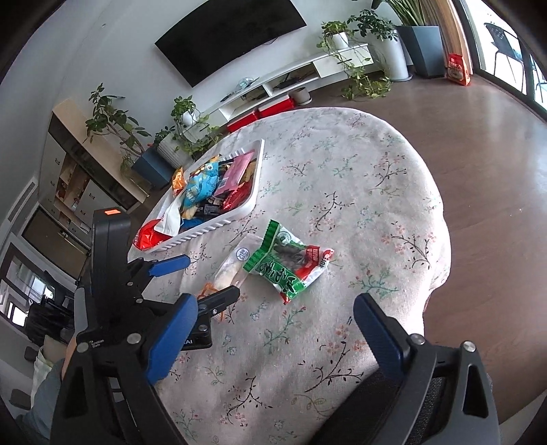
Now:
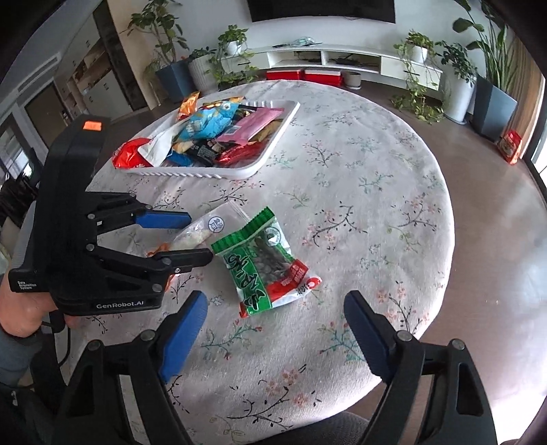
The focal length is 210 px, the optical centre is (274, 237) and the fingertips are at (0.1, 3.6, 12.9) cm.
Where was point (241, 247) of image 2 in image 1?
[266, 257]
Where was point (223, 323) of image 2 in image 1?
[275, 319]
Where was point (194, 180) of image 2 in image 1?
[210, 234]
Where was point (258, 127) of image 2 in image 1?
[241, 171]
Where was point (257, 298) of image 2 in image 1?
[291, 282]
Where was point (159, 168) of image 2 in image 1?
[177, 236]
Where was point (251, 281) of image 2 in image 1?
[282, 274]
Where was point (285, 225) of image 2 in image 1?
[292, 229]
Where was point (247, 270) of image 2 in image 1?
[275, 268]
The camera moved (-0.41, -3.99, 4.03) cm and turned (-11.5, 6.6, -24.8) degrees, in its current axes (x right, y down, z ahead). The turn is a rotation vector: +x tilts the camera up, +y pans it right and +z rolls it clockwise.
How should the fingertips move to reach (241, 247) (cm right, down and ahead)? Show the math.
Same point in image 1: (266, 257)
Lens distortion: small
With the camera's turn undone = (266, 257) rotated by (11.5, -6.6, 24.8) degrees = (243, 205)
Shift in y = 205 − 247 = -42 px
Pixels from centre = 205 − 237 = -32 px
Depth = (focal length × move down − pixels from centre × move ahead) / shift = (210 × (-3.99) − (-32) × 4.03) / (-42) = (-837.9 − (-128.96)) / (-42) = -708.94 / (-42) = 16.9 cm
Right of the camera = (x − centre x) × depth / focal length = (241 − 274) × 16.9 / 210 = -2.7 cm
Down from the camera = (y − centre y) × depth / focal length = (247 − 237) × 16.9 / 210 = 0.8 cm
From the fingertips = (right, down, depth) − fingertips = (-2.7, 0.8, 16.9) − (0.1, 3.6, 12.9) = (-2.8, -2.8, 4.0) cm
Would the fingertips close on that exact spot? no
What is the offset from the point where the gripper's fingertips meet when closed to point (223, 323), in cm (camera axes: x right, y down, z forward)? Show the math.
Same point in image 1: (275, 319)
Lens distortion: small
With the camera's turn undone = (275, 319) rotated by (11.5, -6.6, 24.8) degrees = (227, 264)
Shift in y = 264 − 323 = -59 px
Pixels from centre = 264 − 237 = 27 px
Depth = (focal length × move down − pixels from centre × move ahead) / shift = (210 × (-3.99) − 27 × 4.03) / (-59) = (-837.9 − 108.81) / (-59) = -946.71 / (-59) = 16.0 cm
Right of the camera ≈ -4.2 cm
Down from the camera ≈ 7.1 cm
From the fingertips = (right, down, depth) − fingertips = (-4.2, 7.1, 16.0) − (0.1, 3.6, 12.9) = (-4.3, 3.5, 3.1) cm
Would the fingertips close on that exact spot? no
